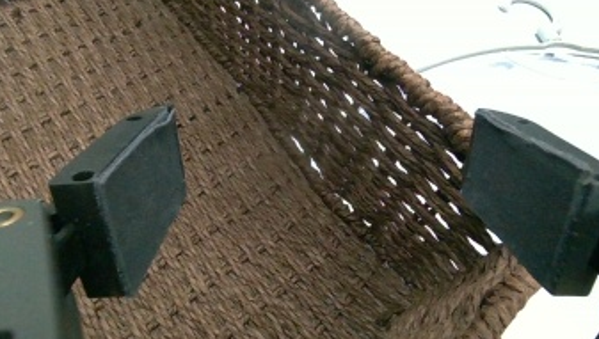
Q1. From where this photo was taken, how far away is point column 367, row 155? Answer in m. Format: JSON
A1. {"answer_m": 0.195}

Q2. Point column 512, row 220 and point column 530, row 102: which one is nearer to the camera? Format: JSON
A2. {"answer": "point column 512, row 220"}

Q3. Could you work out the distance between point column 367, row 155 and point column 447, row 103? Answer in m. Format: JSON
A3. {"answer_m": 0.060}

Q4. Camera-to-point column 228, row 75 range? Answer in m. Format: JSON
A4. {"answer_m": 0.289}

Q5. Estimate how far from the lens point column 447, row 103 is. Answer in m. Format: JSON
A5. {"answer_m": 0.140}

Q6. how far away is point column 292, row 306 from point column 228, row 75
Answer in m. Format: JSON
A6. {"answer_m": 0.172}

Q7. What is the depth value of point column 292, row 306? Answer in m. Format: JSON
A7. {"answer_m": 0.210}

